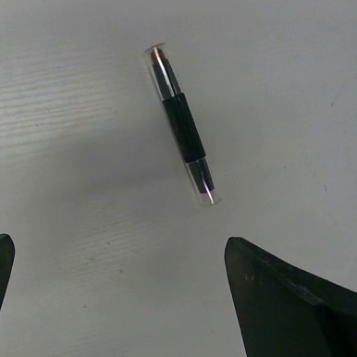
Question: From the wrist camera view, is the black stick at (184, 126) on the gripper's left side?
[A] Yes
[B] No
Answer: [B] No

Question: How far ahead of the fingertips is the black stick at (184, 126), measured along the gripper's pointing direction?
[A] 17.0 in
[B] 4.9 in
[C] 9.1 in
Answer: [B] 4.9 in

